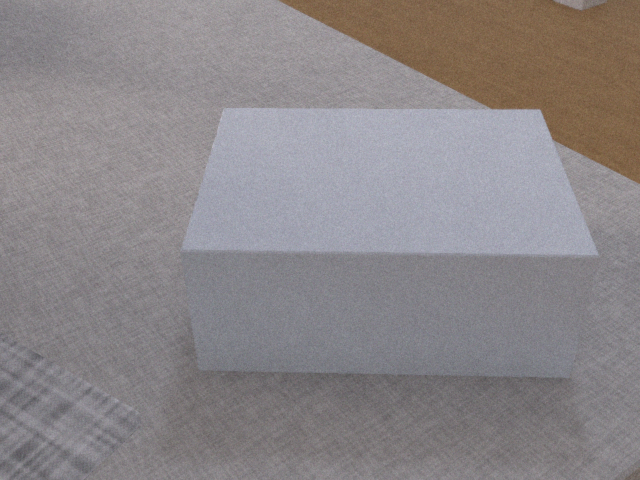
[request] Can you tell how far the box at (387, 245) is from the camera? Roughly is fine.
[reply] 13 inches.
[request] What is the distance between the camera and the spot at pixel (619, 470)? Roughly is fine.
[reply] 13 inches.
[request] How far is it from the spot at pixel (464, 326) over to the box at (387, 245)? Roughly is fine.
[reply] 2 inches.
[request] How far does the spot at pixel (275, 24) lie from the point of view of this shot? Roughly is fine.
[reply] 29 inches.
